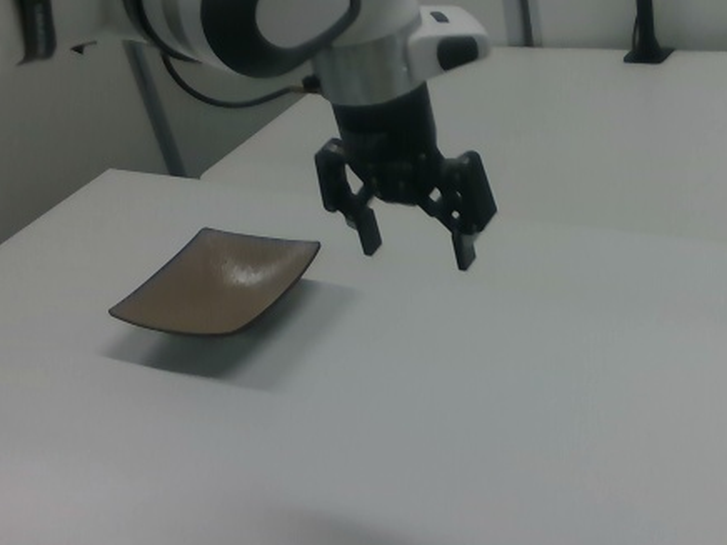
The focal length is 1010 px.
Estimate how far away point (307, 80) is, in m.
0.745
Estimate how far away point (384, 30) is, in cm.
70.2
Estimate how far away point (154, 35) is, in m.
0.683
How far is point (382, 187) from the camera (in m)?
0.816
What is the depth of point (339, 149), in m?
0.830
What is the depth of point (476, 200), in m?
0.783
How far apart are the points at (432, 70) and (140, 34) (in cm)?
20.6
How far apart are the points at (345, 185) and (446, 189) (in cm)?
9.7
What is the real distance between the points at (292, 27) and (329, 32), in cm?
3.2
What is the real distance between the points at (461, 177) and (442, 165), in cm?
2.1
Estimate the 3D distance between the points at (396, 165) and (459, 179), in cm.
5.6
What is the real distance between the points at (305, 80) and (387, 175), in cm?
10.5
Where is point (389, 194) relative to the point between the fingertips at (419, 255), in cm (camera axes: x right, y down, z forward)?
-2.3, -5.0, -4.6
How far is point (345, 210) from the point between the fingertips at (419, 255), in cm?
7.3
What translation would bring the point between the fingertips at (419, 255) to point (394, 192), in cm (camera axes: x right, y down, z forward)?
-1.9, -5.1, -4.9
